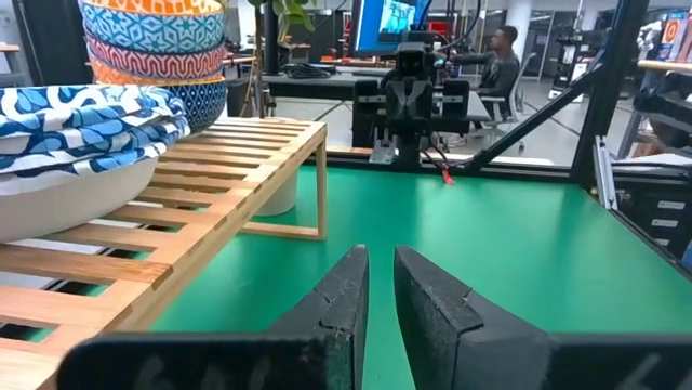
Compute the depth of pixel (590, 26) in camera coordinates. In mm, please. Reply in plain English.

Around 3808 mm.

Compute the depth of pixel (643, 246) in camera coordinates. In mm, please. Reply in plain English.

Around 505 mm.

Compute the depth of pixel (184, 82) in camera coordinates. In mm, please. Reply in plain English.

Around 316 mm.

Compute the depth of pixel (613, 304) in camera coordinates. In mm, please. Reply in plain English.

Around 387 mm.

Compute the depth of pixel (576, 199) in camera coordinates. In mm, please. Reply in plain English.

Around 655 mm.

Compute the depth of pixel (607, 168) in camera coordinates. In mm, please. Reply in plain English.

Around 661 mm.

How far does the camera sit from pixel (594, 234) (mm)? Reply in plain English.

The depth is 535 mm.

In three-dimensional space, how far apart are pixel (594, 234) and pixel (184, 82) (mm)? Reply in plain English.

Estimated: 593 mm.

